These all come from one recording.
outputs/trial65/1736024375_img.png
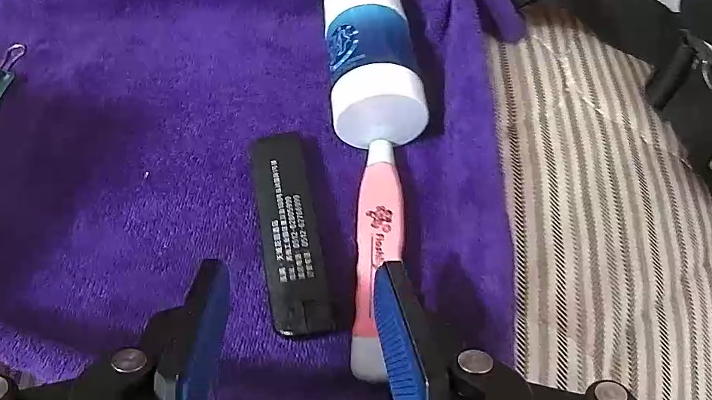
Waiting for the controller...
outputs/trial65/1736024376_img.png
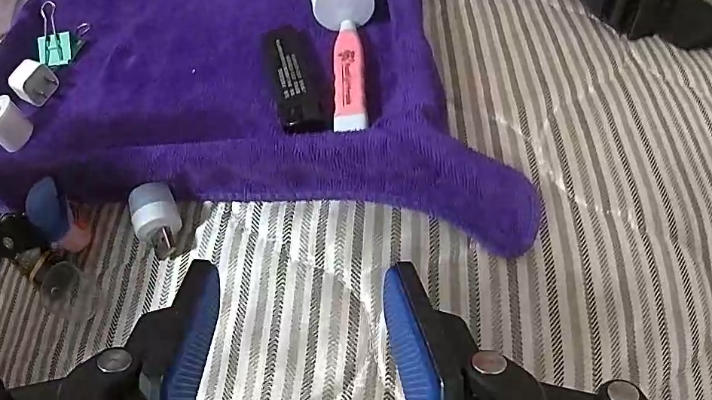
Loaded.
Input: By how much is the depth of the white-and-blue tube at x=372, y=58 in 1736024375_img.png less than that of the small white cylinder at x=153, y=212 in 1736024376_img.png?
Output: 3.6 centimetres
